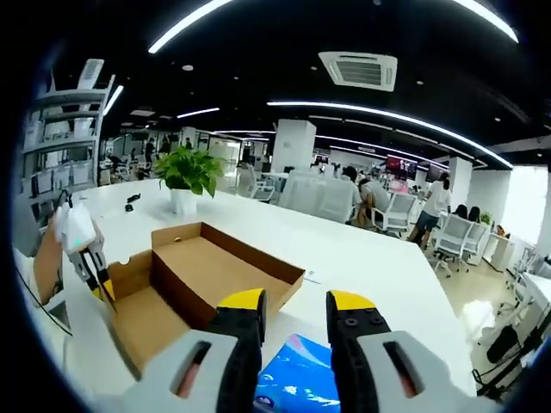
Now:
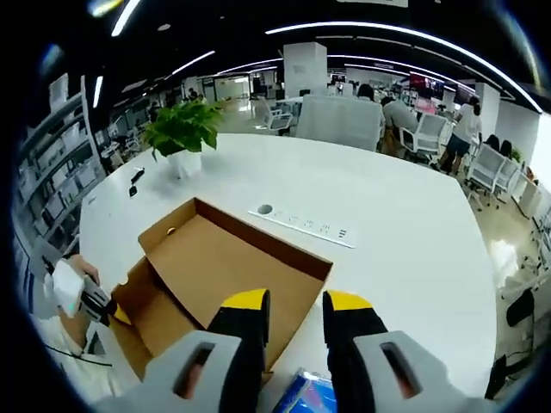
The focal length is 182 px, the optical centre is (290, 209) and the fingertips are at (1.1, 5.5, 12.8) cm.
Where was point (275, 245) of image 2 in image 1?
[263, 259]
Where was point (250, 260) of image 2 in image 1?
[242, 271]
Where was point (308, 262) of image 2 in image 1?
[287, 272]
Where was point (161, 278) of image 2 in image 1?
[168, 267]
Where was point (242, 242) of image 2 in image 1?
[237, 258]
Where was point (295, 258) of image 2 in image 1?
[278, 269]
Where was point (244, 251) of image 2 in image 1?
[238, 265]
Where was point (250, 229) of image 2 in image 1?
[247, 247]
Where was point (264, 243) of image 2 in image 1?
[255, 259]
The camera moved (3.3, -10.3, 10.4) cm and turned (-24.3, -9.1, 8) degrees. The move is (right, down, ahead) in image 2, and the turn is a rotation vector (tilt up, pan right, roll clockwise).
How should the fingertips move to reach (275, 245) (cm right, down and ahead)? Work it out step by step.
Same point in image 1: (263, 259)
Lens distortion: small
Corrected for the turn = (263, 259) rotated by (24.3, 9.1, -8) degrees = (294, 182)
Parallax in y = 182 - 245 = -63 px
Pixels from centre = 182 - 209 = -27 px
Depth = (focal length * move down - pixels from centre * move ahead) / parallax = (182 * (-10.3) - (-27) * 10.4) / (-63) = (-1874.6 - (-280.8)) / (-63) = -1593.8 / (-63) = 25.3 cm
Right of the camera = (x - centre x) * depth / focal length = (275 - 290) * 25.3 / 182 = -2.1 cm
Down from the camera = (y - centre y) * depth / focal length = (245 - 209) * 25.3 / 182 = 5.0 cm
Offset = (right, down, depth) - fingertips = (-2.1, 5.0, 25.3) - (1.1, 5.5, 12.8) = (-3.2, -0.5, 12.5) cm
Between the fingers? no
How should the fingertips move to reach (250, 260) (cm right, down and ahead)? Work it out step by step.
Same point in image 1: (242, 271)
Lens distortion: small
Corrected for the turn = (242, 271) rotated by (24.3, 9.1, -8) degrees = (277, 195)
Parallax in y = 195 - 260 = -65 px
Pixels from centre = 195 - 209 = -14 px
Depth = (focal length * move down - pixels from centre * move ahead) / parallax = (182 * (-10.3) - (-14) * 10.4) / (-65) = (-1874.6 - (-145.6)) / (-65) = -1729 / (-65) = 26.6 cm
Right of the camera: about -6.1 cm
Down from the camera: about 7.8 cm
Offset = (right, down, depth) - fingertips = (-6.1, 7.8, 26.6) - (1.1, 5.5, 12.8) = (-7.2, 2.3, 13.8) cm
Between the fingers? no
